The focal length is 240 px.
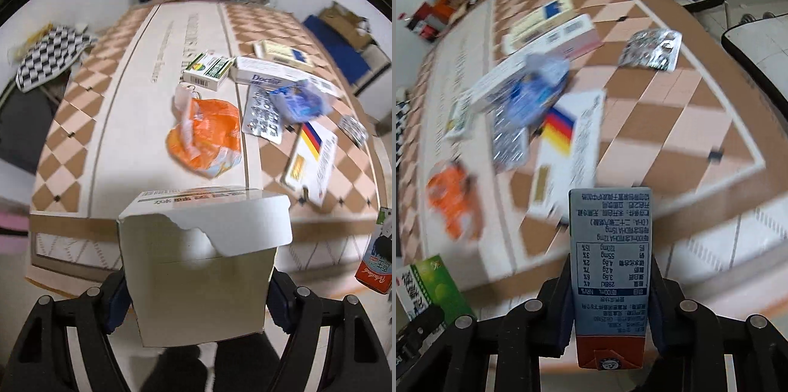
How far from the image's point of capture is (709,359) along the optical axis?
0.154ft

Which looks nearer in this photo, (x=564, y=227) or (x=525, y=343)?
(x=525, y=343)

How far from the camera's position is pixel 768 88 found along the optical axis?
0.47 m

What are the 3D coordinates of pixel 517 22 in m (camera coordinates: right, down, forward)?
(-0.138, -0.307, 0.321)

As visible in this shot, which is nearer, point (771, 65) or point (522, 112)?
point (522, 112)

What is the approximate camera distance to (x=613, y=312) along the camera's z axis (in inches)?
3.56

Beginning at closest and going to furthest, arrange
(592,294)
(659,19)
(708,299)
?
(592,294), (708,299), (659,19)

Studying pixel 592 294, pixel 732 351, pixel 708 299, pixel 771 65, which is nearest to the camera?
pixel 732 351

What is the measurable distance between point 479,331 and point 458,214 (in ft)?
0.76

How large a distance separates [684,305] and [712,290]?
4.83 inches

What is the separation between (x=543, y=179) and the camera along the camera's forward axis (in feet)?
0.81

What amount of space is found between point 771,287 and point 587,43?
12.55 inches

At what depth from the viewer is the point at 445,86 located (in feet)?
1.38

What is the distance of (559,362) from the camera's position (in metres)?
0.21

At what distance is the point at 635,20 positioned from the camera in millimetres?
240

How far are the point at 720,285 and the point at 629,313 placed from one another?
0.12 meters

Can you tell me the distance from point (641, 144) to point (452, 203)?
0.23 m

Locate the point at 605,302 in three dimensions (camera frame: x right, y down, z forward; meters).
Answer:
(0.005, 0.044, 0.091)

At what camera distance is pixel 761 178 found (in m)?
0.16

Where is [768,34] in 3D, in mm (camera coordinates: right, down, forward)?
(506, -488, 418)

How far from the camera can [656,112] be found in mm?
210

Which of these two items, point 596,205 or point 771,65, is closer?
point 596,205

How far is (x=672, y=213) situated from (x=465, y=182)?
28.3 cm
